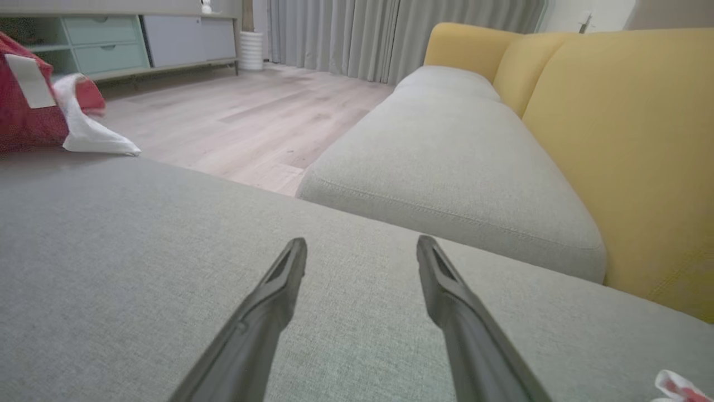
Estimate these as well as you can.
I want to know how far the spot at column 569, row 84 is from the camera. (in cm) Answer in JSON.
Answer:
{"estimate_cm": 85}
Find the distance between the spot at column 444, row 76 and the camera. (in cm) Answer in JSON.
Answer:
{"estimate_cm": 169}
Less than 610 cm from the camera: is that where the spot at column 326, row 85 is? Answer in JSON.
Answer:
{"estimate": true}
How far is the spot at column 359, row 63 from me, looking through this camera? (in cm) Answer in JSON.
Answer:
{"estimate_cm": 336}
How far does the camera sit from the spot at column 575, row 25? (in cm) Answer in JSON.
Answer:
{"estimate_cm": 170}
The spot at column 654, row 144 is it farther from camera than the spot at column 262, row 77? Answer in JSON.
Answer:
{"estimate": false}
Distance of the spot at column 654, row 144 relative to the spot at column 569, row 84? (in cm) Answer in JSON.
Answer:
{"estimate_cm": 55}
